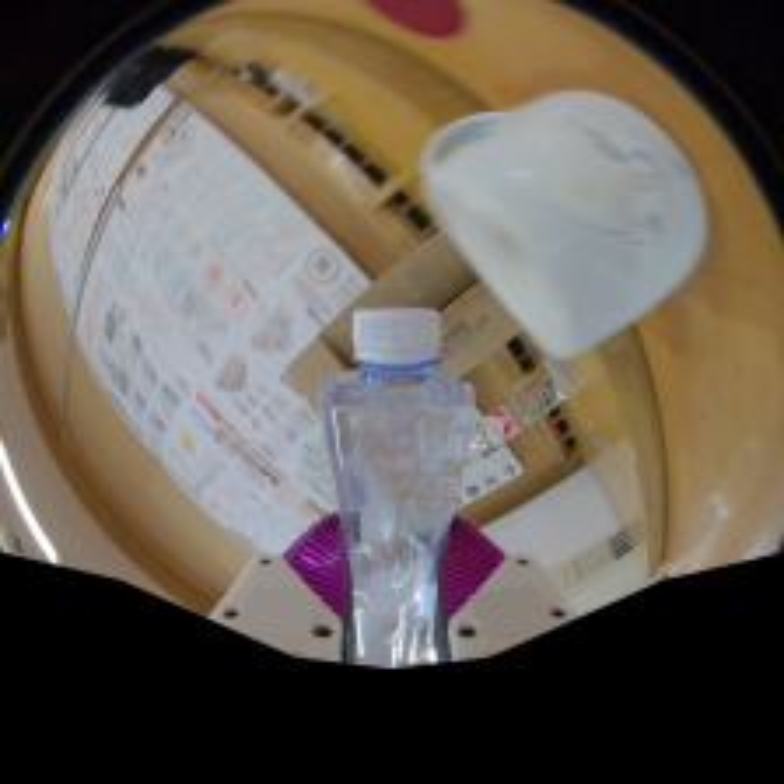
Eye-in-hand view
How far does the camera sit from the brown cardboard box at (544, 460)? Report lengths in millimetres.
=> 852
